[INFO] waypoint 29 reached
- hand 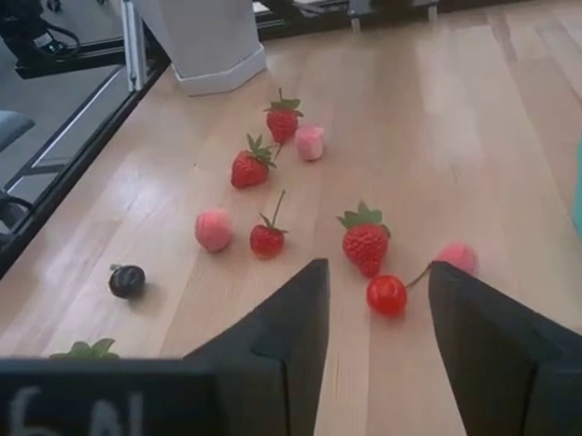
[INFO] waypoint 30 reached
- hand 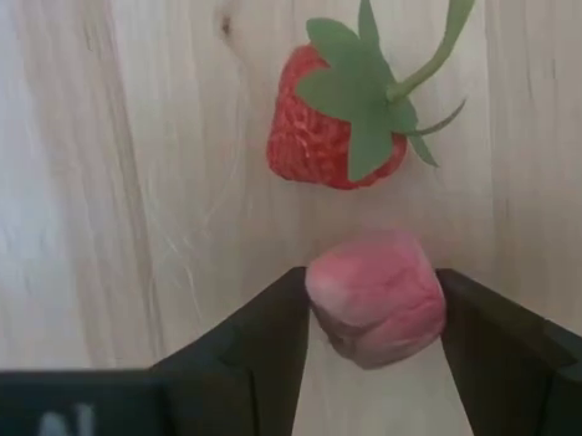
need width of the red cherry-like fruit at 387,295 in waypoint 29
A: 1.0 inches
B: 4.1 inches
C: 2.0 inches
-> A
